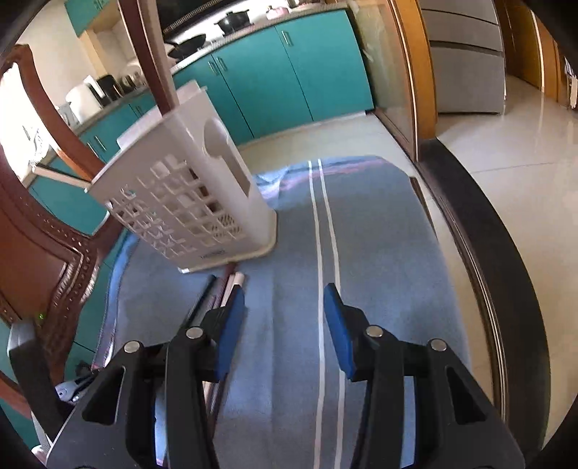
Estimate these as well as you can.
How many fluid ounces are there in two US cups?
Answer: 16 fluid ounces
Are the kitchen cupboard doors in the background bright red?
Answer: No, they're teal.
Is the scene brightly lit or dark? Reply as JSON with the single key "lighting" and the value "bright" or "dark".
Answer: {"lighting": "bright"}
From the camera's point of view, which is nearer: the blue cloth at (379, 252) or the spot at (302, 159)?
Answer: The blue cloth at (379, 252)
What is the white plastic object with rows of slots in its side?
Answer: A basket
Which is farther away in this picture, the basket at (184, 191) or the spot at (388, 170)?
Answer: The spot at (388, 170)
